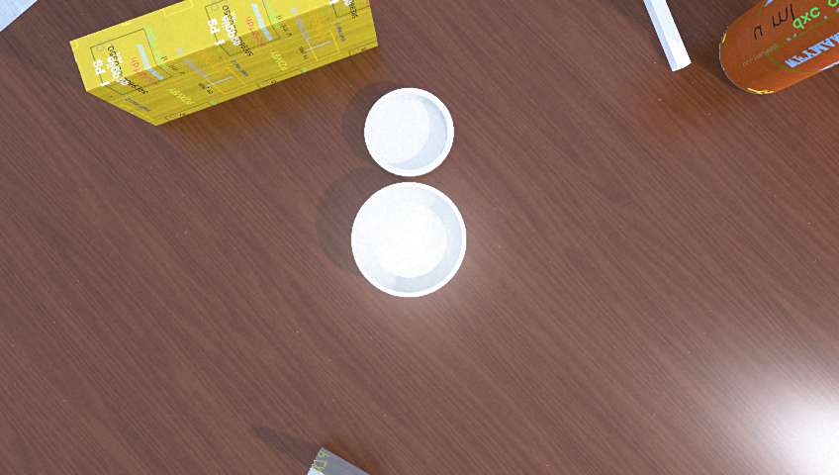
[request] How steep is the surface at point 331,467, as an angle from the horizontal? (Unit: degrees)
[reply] Around 90°
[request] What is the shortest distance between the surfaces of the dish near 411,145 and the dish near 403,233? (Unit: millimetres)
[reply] Around 8 millimeters
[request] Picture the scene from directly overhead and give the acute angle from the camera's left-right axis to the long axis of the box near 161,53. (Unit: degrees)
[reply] Around 20°
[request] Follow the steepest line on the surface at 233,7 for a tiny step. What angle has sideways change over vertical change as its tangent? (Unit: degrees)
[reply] Around 90°
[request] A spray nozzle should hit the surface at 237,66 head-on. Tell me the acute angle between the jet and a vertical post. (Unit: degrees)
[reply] Around 90°
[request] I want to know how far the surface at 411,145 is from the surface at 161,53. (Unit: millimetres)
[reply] Around 173 millimeters
